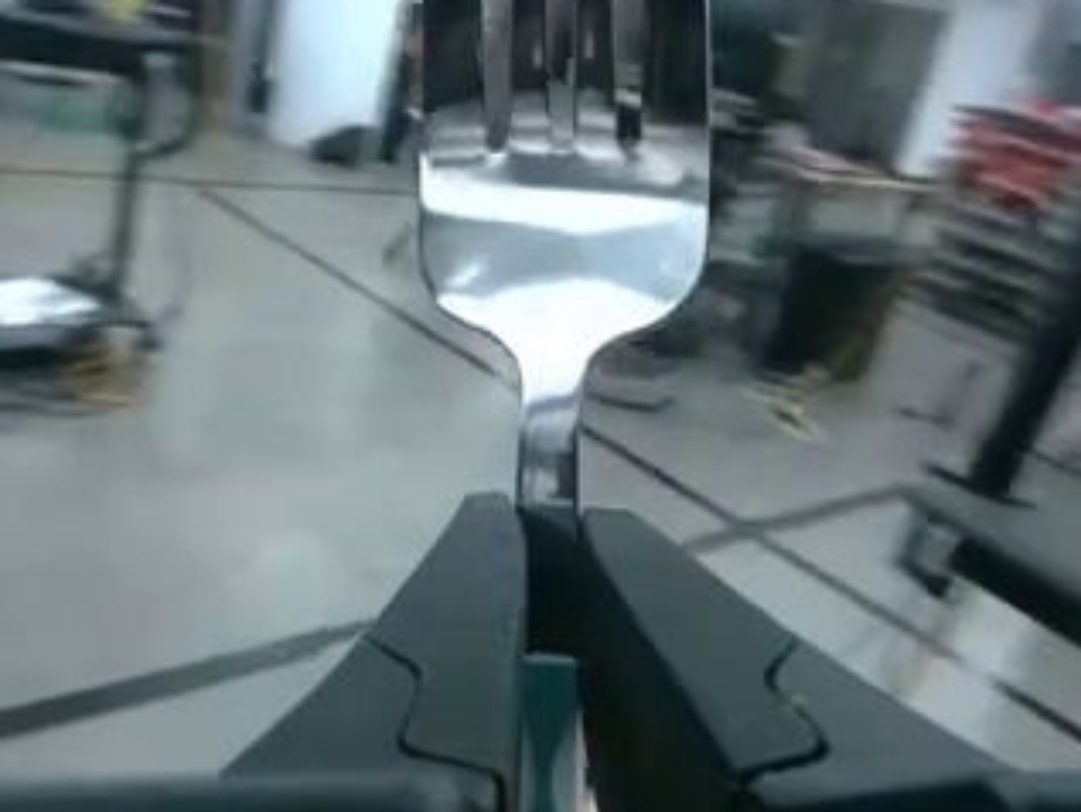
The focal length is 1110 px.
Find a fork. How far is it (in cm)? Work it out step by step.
Position in the image: (560, 203)
Edges: (424, 121), (707, 121)
Apparent span = 707 - 424 = 283 px
True span ≈ 3.1 cm
Distance from the camera = focal length · true span / apparent span = 1110 · 3.1 / 283 = 12.2 cm
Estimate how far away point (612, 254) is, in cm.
12.0
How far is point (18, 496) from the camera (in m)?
2.480
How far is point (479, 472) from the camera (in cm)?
316.5
